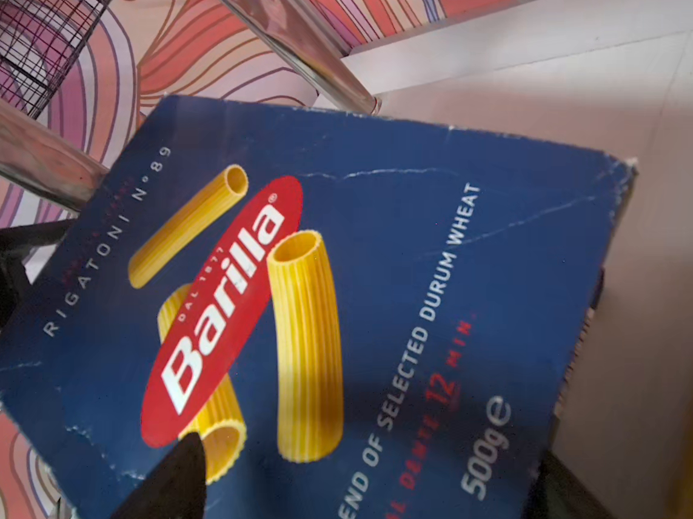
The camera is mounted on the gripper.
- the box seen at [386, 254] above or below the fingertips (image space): Above.
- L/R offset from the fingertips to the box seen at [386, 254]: 0.011 m to the right.
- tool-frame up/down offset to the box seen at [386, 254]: 0.031 m up.
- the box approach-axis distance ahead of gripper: 0.032 m.
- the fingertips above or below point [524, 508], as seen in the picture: Above.
